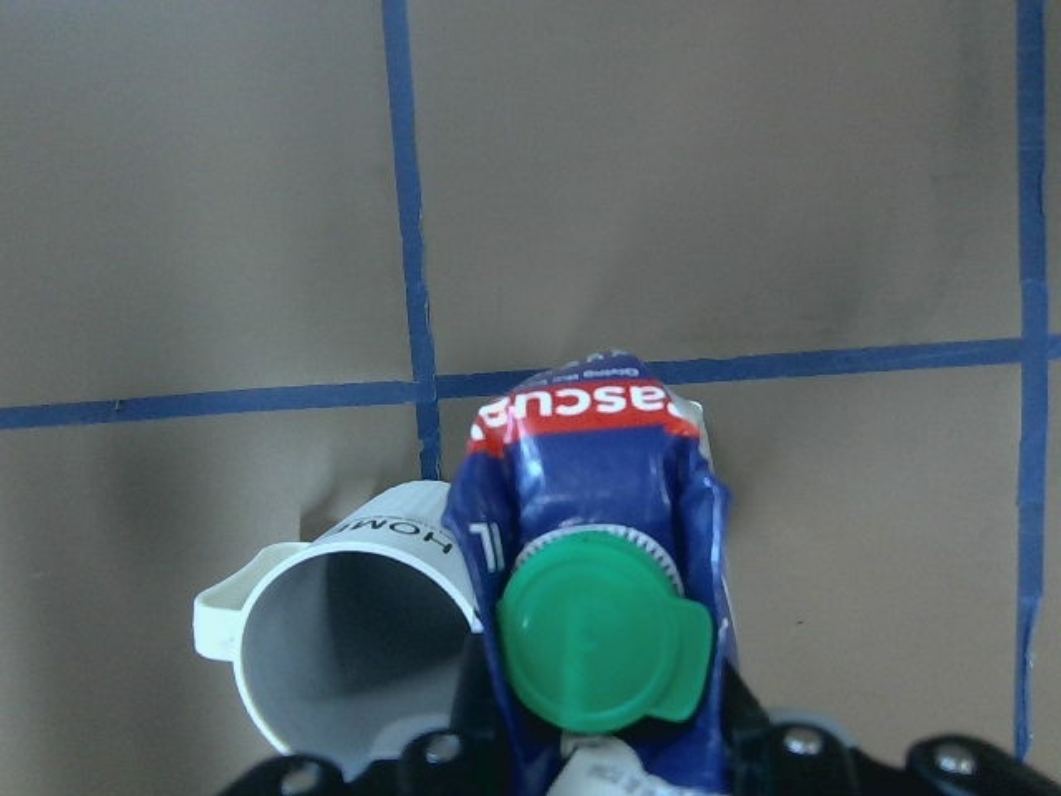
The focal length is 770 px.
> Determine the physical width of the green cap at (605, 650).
Roughly 0.035 m.
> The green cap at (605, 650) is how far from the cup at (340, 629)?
Roughly 0.216 m.
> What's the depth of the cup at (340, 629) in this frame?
Roughly 0.315 m.
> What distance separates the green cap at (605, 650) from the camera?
Roughly 0.126 m.
